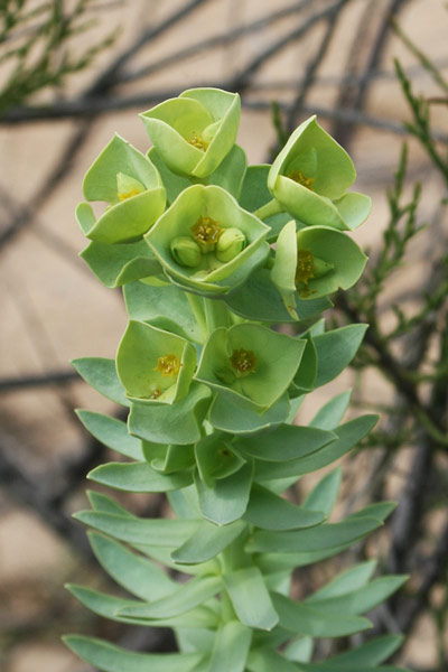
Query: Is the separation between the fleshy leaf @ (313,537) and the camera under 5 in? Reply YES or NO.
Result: NO
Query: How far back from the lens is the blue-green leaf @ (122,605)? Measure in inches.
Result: 6.7 in
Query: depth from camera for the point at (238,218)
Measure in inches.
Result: 5.5 in
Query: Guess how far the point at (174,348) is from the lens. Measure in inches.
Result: 5.8 in
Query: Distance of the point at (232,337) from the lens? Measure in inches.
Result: 5.8 in
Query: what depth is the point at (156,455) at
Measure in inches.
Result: 6.2 in
